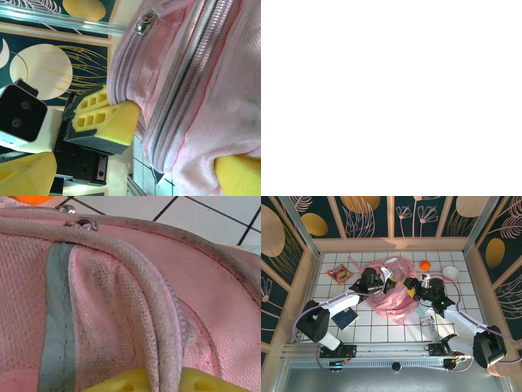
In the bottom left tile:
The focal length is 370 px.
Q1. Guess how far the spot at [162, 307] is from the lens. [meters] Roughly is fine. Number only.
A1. 0.08

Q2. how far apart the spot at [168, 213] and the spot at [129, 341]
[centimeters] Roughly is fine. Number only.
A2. 37

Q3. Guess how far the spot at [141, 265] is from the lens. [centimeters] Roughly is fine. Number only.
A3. 9

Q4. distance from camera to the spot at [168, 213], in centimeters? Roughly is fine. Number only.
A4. 44

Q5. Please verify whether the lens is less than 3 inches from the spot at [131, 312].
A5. No

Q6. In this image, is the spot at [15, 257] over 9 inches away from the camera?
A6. No

